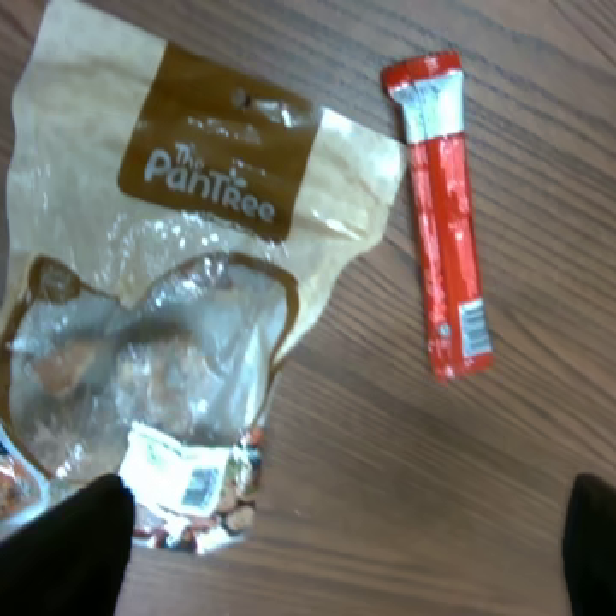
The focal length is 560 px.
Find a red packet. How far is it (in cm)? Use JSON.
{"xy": [425, 79], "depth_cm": 23.9}
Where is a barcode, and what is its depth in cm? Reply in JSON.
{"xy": [473, 319], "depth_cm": 28.5}
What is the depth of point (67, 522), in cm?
7.4
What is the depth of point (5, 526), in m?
0.247
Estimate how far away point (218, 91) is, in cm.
22.6
